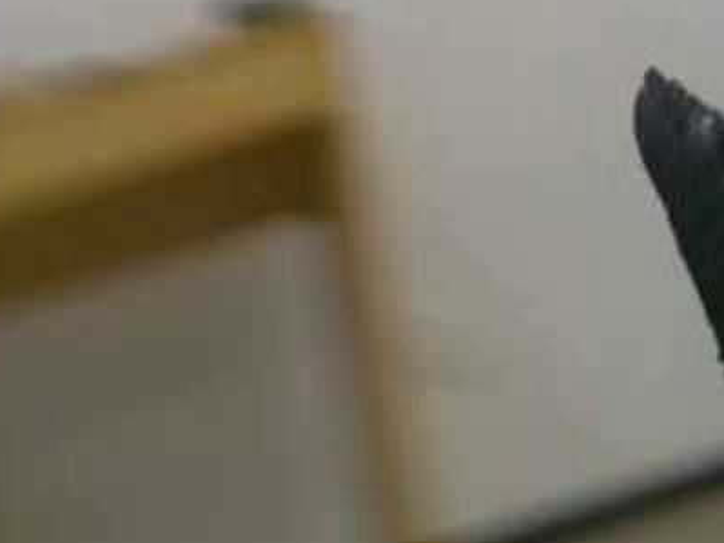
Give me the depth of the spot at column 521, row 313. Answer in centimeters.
About 166.1 cm.

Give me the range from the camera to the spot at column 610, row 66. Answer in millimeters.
About 1661 mm.

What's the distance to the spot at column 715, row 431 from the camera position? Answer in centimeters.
About 171.9 cm.

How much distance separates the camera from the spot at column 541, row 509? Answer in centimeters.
About 168.0 cm.

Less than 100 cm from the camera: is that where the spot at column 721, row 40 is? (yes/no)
No.

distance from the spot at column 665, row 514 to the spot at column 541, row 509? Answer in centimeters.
About 21.3 cm.

